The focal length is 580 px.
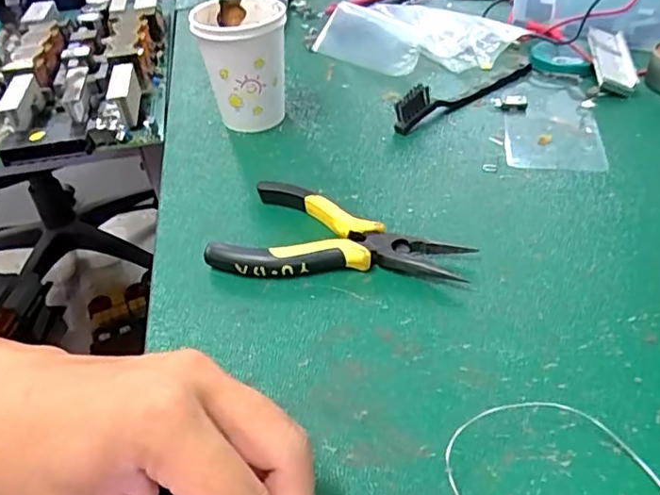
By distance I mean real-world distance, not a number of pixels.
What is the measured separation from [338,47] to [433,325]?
1.291 ft

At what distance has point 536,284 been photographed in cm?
32.4

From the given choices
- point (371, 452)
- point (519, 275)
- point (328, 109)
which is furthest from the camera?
point (328, 109)

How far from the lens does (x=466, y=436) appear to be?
0.25m

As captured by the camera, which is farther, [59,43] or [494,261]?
[59,43]

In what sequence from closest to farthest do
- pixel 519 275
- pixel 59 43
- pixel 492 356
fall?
pixel 492 356
pixel 519 275
pixel 59 43

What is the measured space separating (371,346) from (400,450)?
60 millimetres

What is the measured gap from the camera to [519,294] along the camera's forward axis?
1.043 ft

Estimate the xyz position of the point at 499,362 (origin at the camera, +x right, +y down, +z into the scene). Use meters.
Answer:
(0.085, 0.058, 0.287)

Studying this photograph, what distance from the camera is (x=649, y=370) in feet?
0.91

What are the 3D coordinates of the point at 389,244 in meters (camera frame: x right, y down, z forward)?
(0.036, -0.002, 0.342)

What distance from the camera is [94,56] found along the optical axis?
574mm

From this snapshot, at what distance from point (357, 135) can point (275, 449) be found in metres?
0.31

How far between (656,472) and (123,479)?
21.0 cm

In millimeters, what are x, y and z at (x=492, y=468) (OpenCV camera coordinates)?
(69, 94, 243)

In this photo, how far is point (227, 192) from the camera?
1.381 feet

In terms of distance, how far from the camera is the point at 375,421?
0.869ft

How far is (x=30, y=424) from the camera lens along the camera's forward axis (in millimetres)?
197

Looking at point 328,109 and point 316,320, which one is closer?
point 316,320

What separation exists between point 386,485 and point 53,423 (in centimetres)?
13.2

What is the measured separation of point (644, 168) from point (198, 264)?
31.4cm

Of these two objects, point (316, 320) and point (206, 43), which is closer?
point (316, 320)

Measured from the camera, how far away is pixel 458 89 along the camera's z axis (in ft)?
1.70
